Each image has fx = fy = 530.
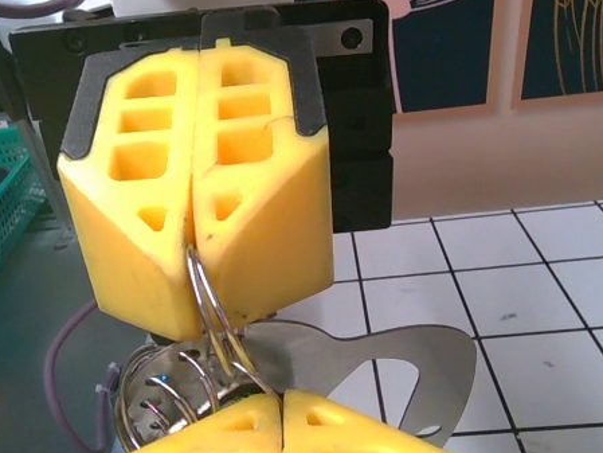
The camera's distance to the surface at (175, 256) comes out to 0.080m.
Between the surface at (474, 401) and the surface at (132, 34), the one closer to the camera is the surface at (132, 34).
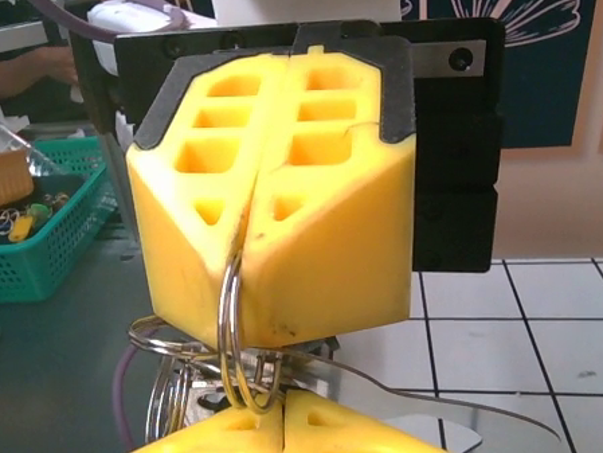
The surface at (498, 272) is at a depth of 0.641m.
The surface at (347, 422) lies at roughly 0.078m from the camera.
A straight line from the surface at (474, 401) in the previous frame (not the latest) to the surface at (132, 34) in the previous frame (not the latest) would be 0.419m long.
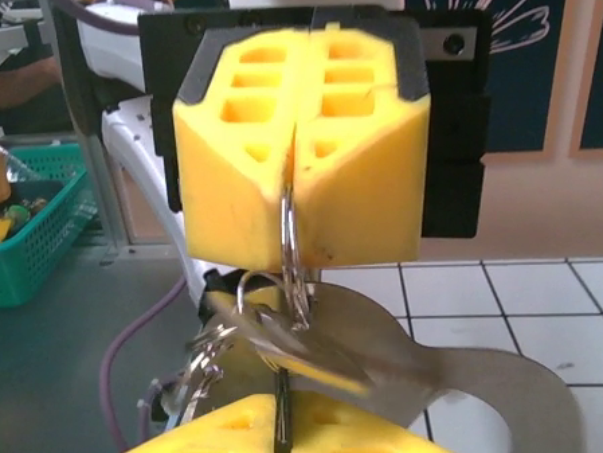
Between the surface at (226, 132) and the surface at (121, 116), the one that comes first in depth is the surface at (226, 132).
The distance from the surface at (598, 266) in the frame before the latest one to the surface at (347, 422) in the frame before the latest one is 0.649m.
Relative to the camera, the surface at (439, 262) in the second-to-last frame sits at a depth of 0.147m.
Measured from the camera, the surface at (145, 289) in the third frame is 0.667m away.
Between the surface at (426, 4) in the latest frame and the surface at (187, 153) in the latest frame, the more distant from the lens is the surface at (426, 4) in the latest frame.
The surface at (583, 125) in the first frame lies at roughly 0.697m from the camera.
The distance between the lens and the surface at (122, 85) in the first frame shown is 0.109m.
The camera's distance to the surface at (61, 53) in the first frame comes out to 0.133m.
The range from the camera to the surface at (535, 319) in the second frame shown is 0.567m.
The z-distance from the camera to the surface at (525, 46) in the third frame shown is 0.625m.
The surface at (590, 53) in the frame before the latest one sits 0.603m from the camera.
